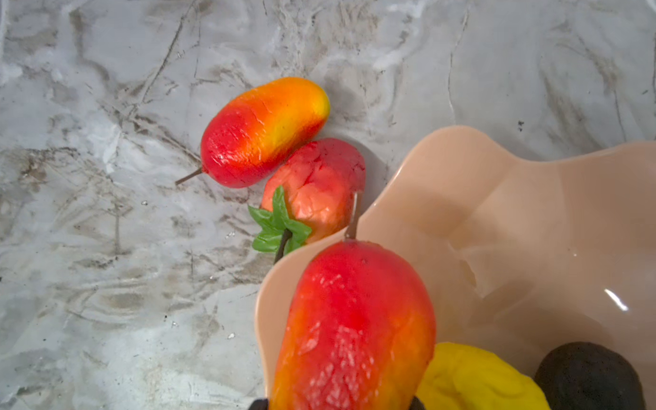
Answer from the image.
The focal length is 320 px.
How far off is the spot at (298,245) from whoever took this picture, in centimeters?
In this image, the depth of the spot at (298,245) is roughly 16.7 cm.
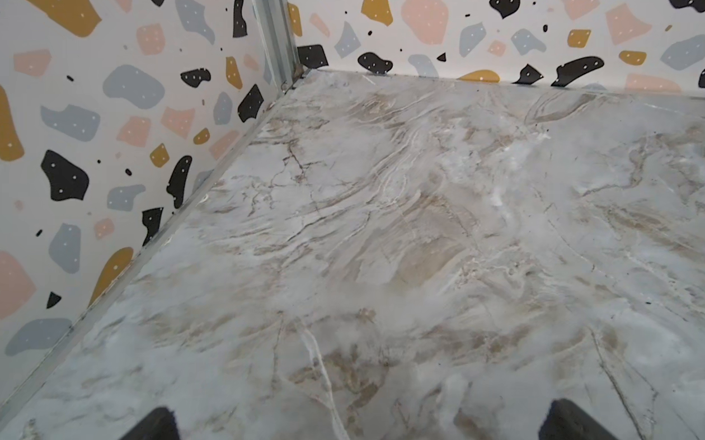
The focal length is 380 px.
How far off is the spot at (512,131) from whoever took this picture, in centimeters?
In this image, the depth of the spot at (512,131) is roughly 35.8 cm.
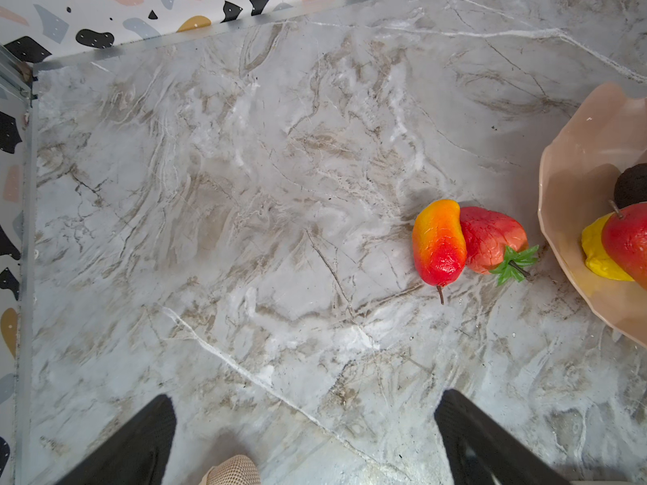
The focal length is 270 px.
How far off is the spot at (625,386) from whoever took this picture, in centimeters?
In this image, the depth of the spot at (625,386) is roughly 27.2 cm.
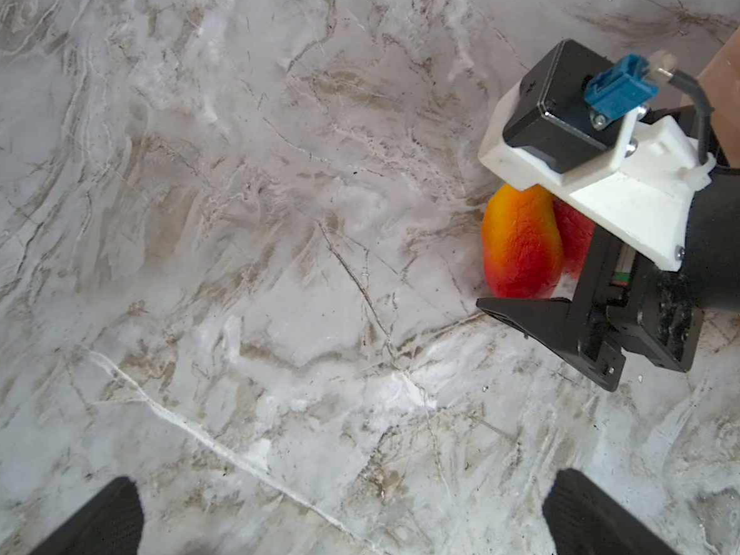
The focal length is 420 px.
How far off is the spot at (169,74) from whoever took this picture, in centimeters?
In this image, the depth of the spot at (169,74) is roughly 30.8 cm.
